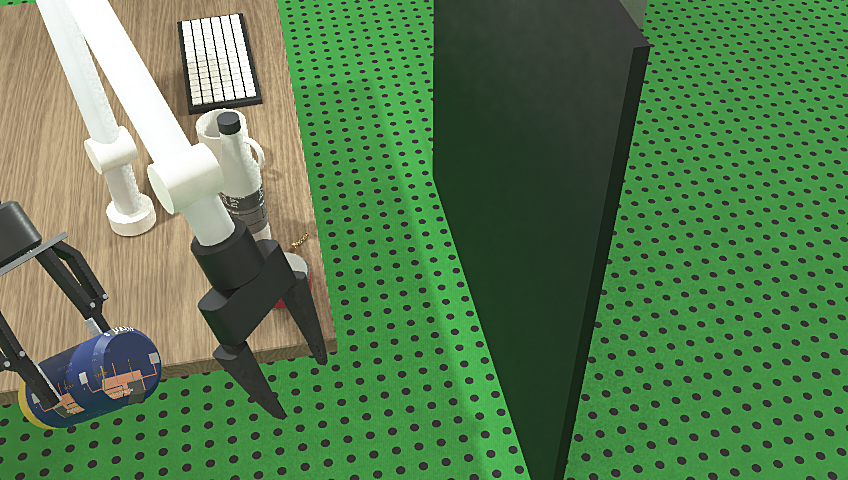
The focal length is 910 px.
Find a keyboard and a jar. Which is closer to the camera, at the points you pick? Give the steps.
Keyboard: pixel (218, 64), depth ≈ 168.9 cm
Jar: pixel (95, 378), depth ≈ 70.5 cm
Depths: 70.5 < 168.9
Closer: jar
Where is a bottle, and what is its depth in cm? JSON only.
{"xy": [241, 178], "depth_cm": 125.7}
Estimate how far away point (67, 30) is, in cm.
118.9
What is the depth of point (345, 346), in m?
2.039
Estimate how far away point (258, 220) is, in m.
1.319
